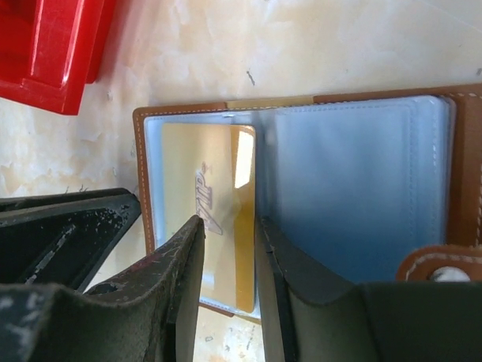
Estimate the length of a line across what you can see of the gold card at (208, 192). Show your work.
Actual size: about 8.8 cm
Edges: (208, 124), (208, 303)
Apparent size = 303 - 124 = 179 px
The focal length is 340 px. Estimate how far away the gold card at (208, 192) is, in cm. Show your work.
Distance = focal length * actual size / apparent size = 340 * 8.8 / 179 = 16.7 cm
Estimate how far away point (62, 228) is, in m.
0.167
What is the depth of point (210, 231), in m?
0.163
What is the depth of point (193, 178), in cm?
16.5
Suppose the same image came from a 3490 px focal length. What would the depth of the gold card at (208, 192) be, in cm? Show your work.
Distance = focal length * actual size / apparent size = 3490 * 8.8 / 179 = 171.6 cm
